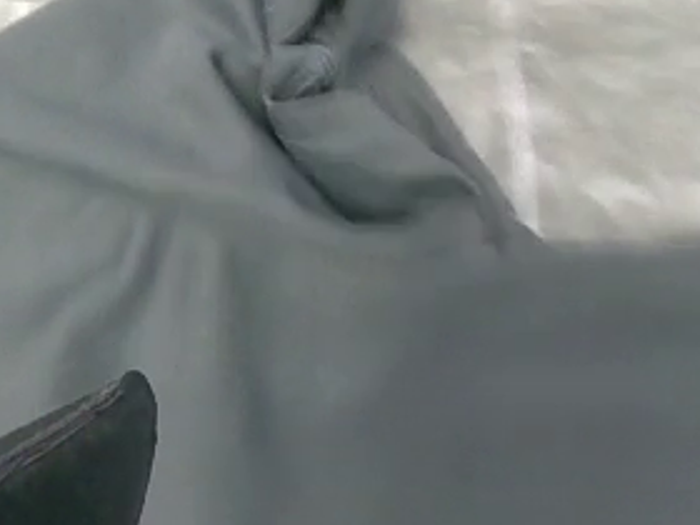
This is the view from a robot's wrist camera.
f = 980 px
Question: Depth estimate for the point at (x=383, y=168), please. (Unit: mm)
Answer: approximately 298 mm

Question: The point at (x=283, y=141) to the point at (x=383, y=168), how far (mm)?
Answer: approximately 31 mm

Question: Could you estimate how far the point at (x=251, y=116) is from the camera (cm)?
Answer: approximately 29.5 cm

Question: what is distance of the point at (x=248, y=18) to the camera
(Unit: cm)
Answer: approximately 29.7 cm

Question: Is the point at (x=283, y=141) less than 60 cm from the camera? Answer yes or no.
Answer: yes

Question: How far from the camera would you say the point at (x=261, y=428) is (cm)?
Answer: approximately 28.7 cm

